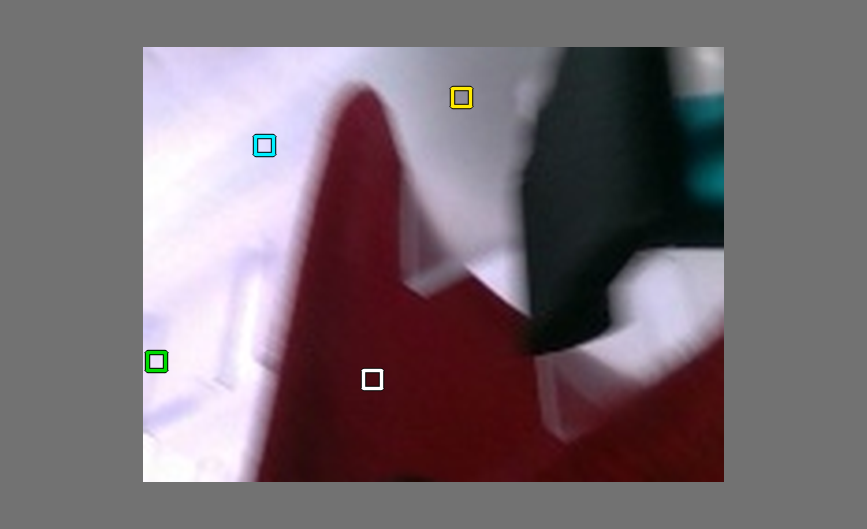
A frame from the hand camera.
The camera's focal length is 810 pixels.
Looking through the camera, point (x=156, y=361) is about 20.1 centimeters away.
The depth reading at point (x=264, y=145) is 21.3 centimeters.
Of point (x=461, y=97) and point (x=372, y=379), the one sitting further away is point (x=461, y=97).
